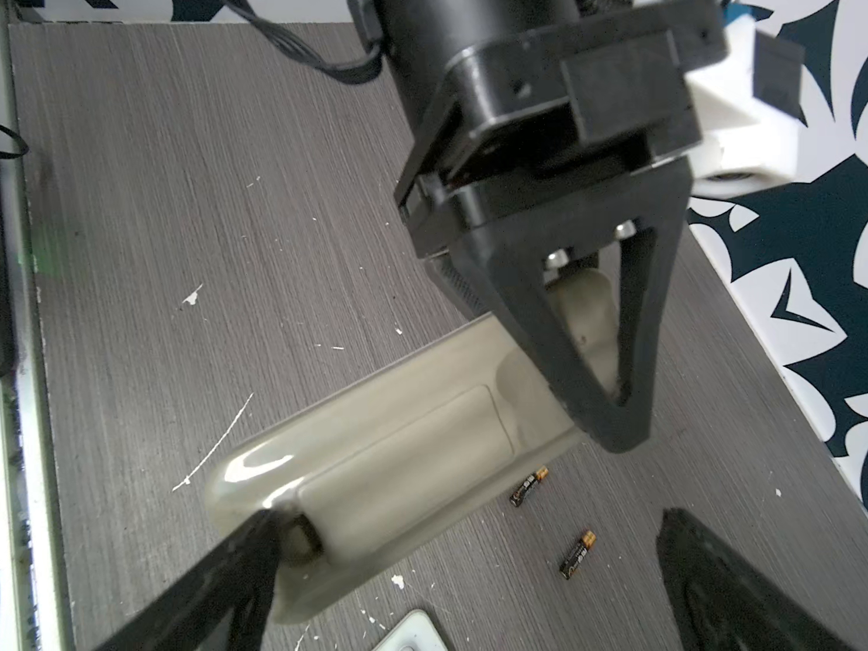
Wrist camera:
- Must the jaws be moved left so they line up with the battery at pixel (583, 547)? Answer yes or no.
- no
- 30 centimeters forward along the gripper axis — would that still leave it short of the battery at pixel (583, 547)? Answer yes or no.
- no
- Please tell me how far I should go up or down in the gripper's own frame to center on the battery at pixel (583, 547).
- down 25.1 centimeters
